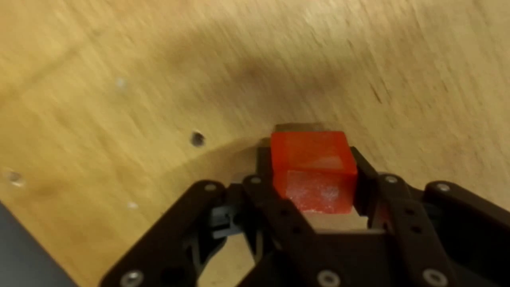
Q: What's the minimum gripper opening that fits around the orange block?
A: ~1.6 inches.
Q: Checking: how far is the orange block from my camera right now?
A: ~5.5 inches.
